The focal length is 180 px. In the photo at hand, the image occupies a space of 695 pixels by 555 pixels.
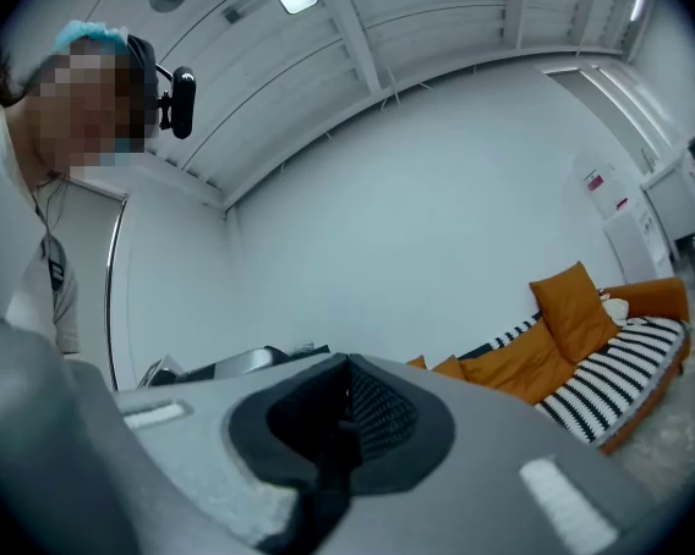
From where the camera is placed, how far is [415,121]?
1.320 meters

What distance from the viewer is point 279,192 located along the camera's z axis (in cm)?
179.4

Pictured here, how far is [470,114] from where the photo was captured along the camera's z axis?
3.693ft

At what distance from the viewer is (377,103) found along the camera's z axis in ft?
4.754

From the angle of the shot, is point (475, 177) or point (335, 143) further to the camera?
point (335, 143)

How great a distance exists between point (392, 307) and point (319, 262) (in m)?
0.677

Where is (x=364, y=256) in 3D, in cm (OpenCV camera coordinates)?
(12.3, -15.9, 135.9)

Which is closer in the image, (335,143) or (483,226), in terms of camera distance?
(483,226)

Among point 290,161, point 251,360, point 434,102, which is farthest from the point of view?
point 290,161

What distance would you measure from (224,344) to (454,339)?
185.2 centimetres

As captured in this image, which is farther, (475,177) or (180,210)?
(180,210)

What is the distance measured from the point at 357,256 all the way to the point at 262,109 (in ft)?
5.405

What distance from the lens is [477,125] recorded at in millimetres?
1099

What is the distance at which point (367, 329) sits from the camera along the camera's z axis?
4.212 ft

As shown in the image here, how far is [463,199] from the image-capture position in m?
1.127

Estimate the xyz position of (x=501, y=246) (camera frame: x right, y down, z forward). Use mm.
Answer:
(1021, -192, 1005)

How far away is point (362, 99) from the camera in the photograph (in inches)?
50.92

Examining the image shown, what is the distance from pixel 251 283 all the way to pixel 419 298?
5.180ft

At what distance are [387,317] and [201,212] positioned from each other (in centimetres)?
214.4

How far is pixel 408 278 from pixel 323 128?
1.624 m

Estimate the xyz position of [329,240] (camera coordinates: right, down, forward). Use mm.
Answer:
(-147, -306, 1486)

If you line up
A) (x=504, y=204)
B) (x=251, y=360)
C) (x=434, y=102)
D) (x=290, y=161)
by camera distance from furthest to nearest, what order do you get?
(x=290, y=161)
(x=434, y=102)
(x=504, y=204)
(x=251, y=360)

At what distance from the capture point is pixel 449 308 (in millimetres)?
1098
